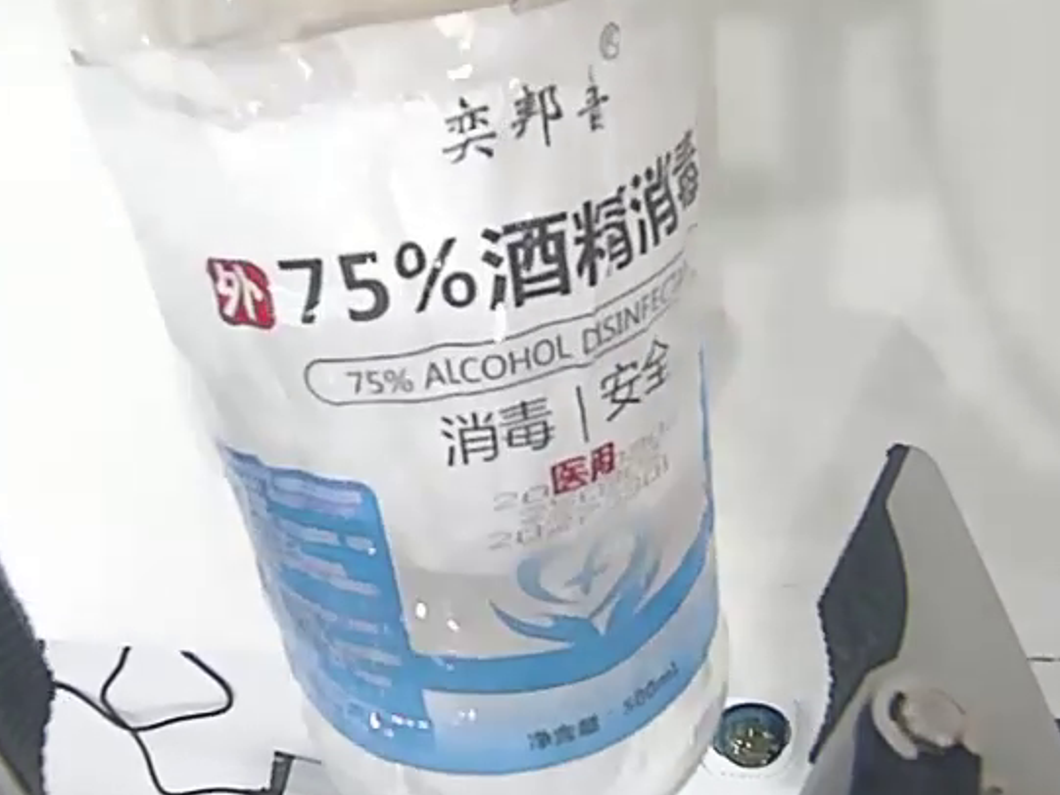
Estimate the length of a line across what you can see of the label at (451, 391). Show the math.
Actual size ≈ 5.5 cm
Opposite edges: (218, 438), (699, 342)
Size in pixels = sqrt((699 - 218)^2 + (438 - 342)^2) = 490 px
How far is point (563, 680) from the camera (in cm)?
11.4
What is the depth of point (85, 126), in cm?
14.8
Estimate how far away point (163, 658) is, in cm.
116.8
